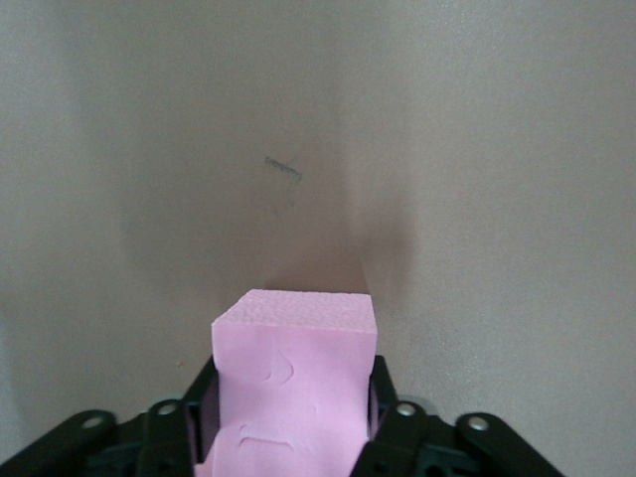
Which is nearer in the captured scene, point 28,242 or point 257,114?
point 257,114

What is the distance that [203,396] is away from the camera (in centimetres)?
12.6

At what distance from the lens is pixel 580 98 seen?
0.166 meters

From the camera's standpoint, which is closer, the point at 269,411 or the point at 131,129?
the point at 269,411

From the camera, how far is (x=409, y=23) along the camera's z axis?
172 mm

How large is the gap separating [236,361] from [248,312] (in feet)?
0.067

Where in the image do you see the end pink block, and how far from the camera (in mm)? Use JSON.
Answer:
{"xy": [294, 337], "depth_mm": 134}

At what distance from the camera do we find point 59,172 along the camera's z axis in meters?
0.207

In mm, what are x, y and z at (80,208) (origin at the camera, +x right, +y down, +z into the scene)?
(-130, -19, 208)

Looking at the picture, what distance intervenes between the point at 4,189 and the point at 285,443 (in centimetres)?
20.7

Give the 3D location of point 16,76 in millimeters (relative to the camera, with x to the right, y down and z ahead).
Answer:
(-161, -88, 202)

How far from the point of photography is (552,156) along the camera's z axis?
0.171m

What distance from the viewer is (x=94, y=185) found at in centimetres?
20.5

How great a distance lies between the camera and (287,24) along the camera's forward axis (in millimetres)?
179

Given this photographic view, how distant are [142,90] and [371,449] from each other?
0.192 m

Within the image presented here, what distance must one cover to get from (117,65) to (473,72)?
6.82 inches

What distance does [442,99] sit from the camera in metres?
0.174

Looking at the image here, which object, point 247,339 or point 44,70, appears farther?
point 44,70
